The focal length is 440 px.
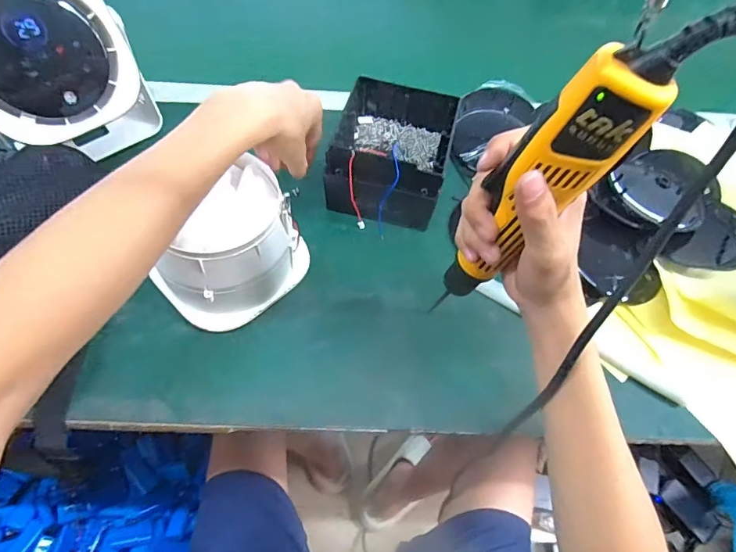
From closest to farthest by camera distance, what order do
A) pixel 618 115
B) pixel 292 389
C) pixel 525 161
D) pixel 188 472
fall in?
pixel 618 115, pixel 525 161, pixel 292 389, pixel 188 472

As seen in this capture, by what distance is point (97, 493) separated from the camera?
0.84 meters

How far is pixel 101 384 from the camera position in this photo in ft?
1.28

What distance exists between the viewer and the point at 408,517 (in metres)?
0.98

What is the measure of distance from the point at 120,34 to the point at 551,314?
466 millimetres

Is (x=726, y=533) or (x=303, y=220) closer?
(x=303, y=220)

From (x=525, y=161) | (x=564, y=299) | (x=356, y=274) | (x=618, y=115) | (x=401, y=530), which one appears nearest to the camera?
(x=618, y=115)

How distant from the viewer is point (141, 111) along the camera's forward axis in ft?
1.75

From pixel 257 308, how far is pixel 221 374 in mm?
67

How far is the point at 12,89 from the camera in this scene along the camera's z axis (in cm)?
39.9

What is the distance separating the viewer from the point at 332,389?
39.7 centimetres

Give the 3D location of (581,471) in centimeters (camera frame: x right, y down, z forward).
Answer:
(14.2, 13.0, 29.5)

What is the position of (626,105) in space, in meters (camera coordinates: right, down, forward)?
(0.113, -0.074, 0.193)

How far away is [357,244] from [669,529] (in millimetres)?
1107

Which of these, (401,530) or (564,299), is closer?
(564,299)

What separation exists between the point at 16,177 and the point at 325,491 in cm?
86.0

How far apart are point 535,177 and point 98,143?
0.52 metres

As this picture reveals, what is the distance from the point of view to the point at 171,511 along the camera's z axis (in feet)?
2.72

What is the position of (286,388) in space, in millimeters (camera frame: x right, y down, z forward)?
(-71, 98, 390)

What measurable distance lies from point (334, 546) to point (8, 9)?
103.6 cm

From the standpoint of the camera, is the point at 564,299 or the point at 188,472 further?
the point at 188,472

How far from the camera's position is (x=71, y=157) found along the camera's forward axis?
444 millimetres

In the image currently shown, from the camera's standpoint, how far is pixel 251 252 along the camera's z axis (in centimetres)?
35.9
